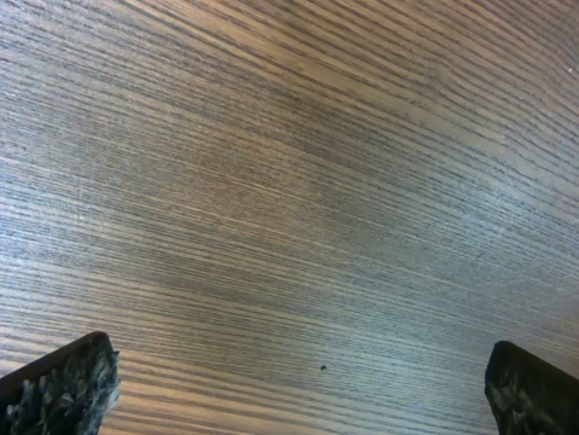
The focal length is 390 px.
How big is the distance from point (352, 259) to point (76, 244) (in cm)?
10.2

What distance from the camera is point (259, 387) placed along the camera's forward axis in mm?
179

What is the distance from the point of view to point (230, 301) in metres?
0.158

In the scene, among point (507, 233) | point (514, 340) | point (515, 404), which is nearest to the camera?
point (515, 404)

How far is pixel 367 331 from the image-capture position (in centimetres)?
17.6

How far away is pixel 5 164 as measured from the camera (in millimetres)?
124

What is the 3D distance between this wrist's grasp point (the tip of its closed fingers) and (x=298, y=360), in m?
0.087

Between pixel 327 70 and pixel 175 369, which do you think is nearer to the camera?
pixel 327 70

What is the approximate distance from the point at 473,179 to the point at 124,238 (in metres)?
0.134

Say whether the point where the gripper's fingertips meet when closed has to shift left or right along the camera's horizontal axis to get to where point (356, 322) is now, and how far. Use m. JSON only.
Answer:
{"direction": "right", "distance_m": 0.027}

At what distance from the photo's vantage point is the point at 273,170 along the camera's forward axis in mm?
139

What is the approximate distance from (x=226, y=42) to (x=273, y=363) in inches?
5.13

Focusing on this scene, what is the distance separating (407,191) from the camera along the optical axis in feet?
0.494

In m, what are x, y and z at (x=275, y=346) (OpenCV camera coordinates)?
(-0.006, 0.056, 0.171)

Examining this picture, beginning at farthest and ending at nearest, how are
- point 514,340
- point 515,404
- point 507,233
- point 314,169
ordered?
1. point 514,340
2. point 507,233
3. point 314,169
4. point 515,404

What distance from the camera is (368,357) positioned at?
18.3 centimetres

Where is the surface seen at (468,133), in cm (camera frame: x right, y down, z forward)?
(6.8, -3.2, 14.5)

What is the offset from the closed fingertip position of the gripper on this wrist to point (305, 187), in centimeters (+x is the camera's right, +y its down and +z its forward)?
(0.3, -4.5, 4.8)

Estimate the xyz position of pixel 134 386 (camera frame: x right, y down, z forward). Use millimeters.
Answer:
(-65, 71, 167)

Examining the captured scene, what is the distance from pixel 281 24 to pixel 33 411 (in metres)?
0.114

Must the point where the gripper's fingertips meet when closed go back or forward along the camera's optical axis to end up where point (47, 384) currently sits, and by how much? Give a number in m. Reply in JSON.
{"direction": "back", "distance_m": 0.022}

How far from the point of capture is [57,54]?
11.5cm

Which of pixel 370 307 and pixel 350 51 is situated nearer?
pixel 350 51

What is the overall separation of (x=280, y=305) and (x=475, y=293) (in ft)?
0.301

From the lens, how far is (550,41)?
0.446ft

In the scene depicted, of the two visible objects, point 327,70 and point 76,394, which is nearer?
point 76,394

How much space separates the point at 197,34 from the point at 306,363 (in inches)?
5.49
